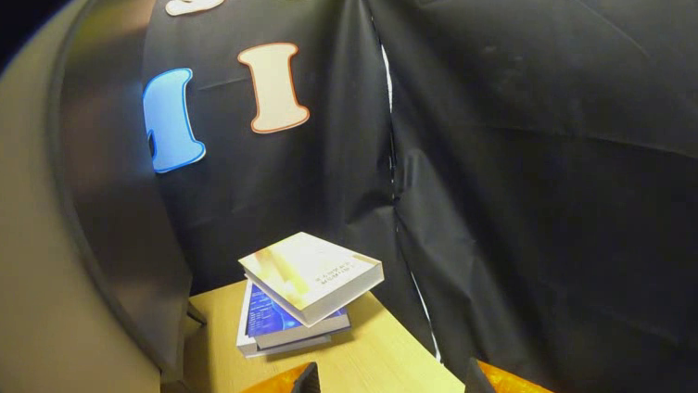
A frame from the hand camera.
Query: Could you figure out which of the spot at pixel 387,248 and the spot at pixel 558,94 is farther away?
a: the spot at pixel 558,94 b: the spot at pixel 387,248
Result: b
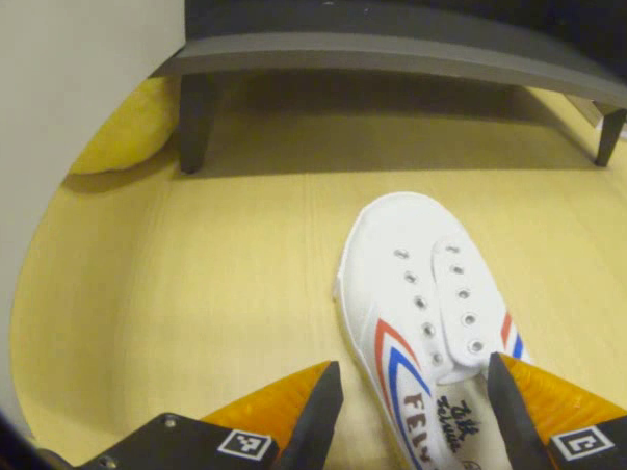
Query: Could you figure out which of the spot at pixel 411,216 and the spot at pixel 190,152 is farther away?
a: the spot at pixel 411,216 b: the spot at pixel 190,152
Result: b
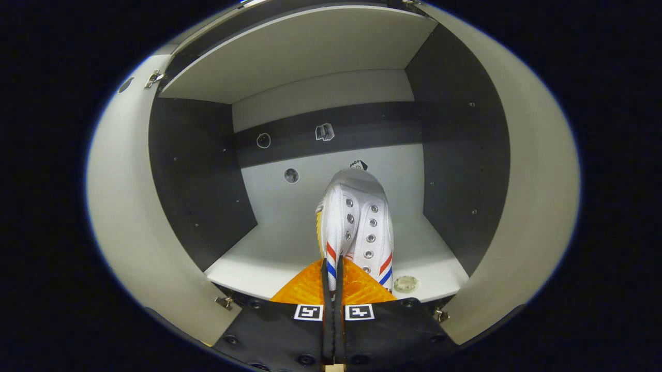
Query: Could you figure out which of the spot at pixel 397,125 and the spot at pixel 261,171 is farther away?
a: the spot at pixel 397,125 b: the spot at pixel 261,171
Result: b
